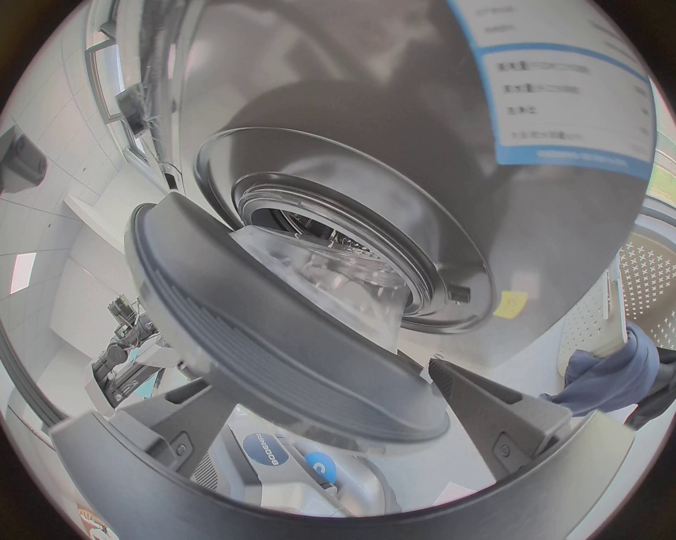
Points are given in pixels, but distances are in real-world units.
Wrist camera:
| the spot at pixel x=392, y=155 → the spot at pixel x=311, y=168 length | 5cm. |
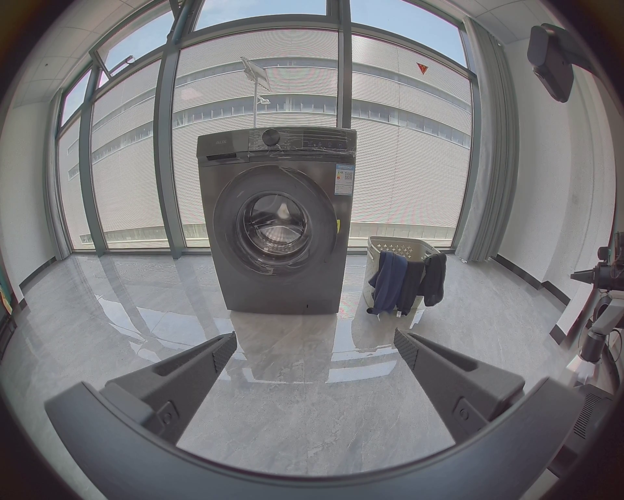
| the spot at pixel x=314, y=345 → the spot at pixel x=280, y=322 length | 21cm. |
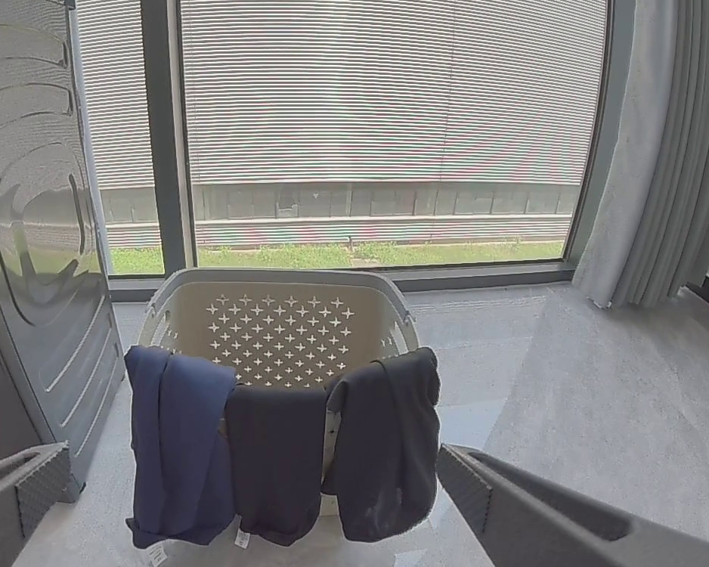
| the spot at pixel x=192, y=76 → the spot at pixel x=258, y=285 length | 67cm. |
